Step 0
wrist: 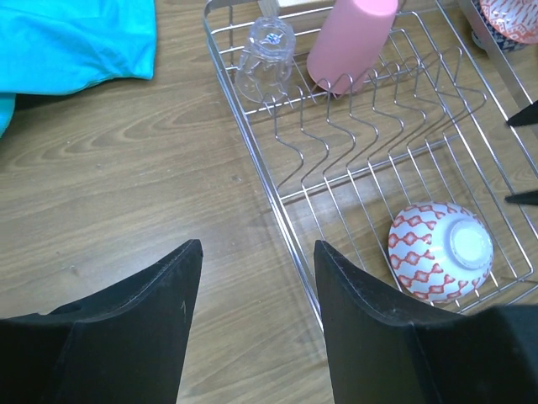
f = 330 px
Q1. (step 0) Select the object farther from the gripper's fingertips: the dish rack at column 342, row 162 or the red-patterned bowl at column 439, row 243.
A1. dish rack

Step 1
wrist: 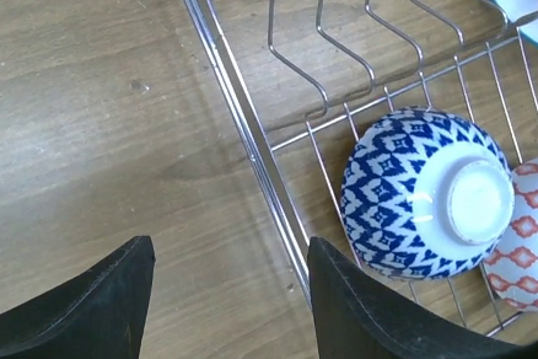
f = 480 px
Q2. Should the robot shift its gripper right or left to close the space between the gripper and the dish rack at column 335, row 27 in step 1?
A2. right

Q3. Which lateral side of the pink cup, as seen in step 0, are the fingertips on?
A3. left

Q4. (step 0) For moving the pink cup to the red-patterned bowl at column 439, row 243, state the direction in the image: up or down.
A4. down

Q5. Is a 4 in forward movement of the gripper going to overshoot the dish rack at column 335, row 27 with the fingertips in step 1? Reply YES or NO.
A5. NO

